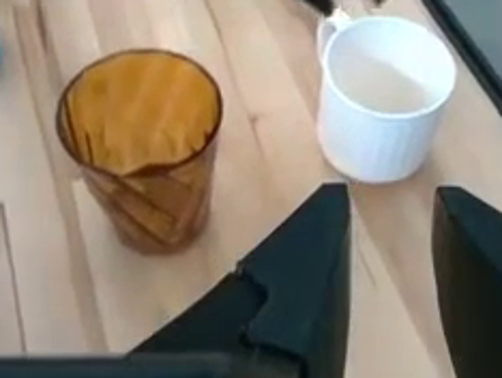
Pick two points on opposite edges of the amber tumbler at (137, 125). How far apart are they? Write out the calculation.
True size ≈ 11.8 cm
Endpoints: (121, 238), (149, 47)
Size in pixels = √((149 − 121)² + (238 − 47)²) = 193 px
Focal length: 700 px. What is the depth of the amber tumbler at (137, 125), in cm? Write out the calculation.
Distance from the camera = focal length × true size ÷ size in pixels = 700 × 11.8 ÷ 193 = 42.8 cm
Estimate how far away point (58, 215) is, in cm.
45.9
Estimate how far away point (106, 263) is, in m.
0.441
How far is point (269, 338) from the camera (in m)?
0.061
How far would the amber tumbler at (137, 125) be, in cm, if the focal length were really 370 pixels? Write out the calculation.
Distance from the camera = focal length × true size ÷ size in pixels = 370 × 11.8 ÷ 193 = 22.6 cm
